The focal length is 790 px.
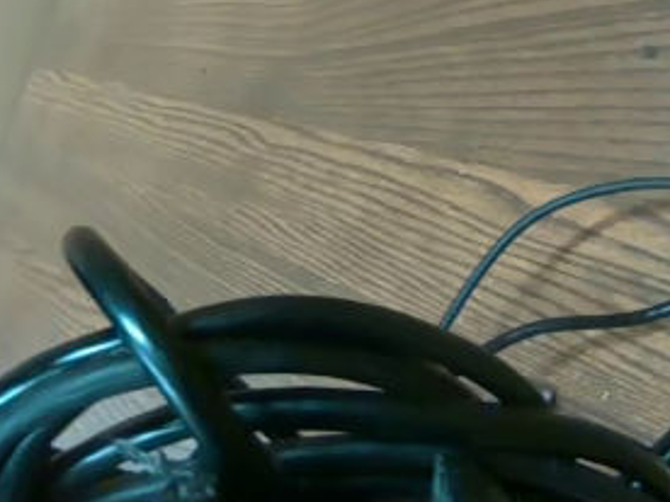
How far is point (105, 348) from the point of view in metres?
0.091

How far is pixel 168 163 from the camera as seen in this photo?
560 millimetres

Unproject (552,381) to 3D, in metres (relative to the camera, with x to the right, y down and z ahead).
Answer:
(0.079, 0.047, 0.288)

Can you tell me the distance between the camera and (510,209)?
1.046 ft

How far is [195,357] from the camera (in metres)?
0.086

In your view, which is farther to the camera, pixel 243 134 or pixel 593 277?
pixel 243 134

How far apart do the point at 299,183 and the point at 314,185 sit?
0.013 meters

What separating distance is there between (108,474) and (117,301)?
3.6cm

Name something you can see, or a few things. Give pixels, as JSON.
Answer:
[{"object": "cables", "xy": [311, 360]}]

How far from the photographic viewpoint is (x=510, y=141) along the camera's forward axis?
326 millimetres

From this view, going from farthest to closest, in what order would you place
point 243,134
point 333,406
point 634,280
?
point 243,134
point 634,280
point 333,406

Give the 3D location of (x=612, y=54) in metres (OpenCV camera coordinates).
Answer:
(0.108, -0.076, 0.298)

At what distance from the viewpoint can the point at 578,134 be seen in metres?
0.302

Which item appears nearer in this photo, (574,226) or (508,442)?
(508,442)

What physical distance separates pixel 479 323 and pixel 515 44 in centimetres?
12.3

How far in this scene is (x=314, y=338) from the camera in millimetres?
90

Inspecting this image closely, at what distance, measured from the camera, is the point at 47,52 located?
0.838 metres

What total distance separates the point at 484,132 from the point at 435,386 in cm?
26.3
